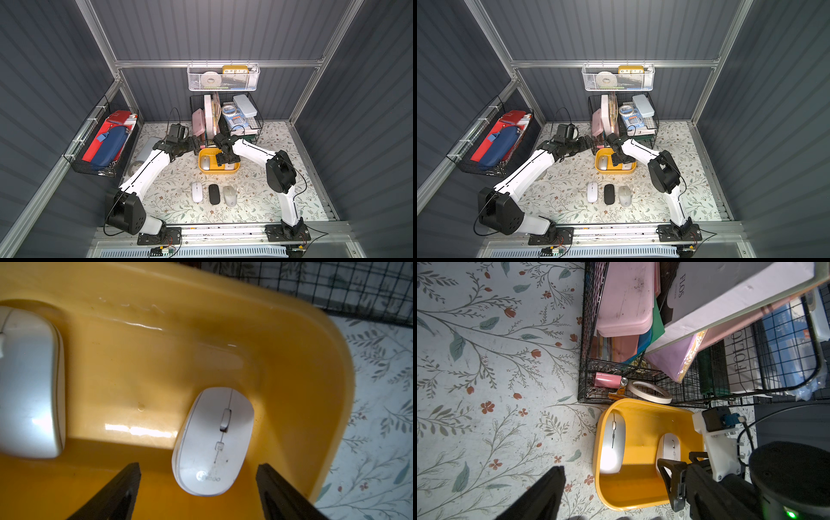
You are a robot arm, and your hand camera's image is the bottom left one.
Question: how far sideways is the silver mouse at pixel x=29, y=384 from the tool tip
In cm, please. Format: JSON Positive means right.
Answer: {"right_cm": -11.3}

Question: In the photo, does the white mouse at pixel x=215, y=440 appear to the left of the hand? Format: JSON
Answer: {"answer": false}

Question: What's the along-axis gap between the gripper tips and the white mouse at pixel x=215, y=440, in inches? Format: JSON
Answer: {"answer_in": 1.1}

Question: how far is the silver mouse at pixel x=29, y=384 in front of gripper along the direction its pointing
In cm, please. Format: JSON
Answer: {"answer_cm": 2.2}

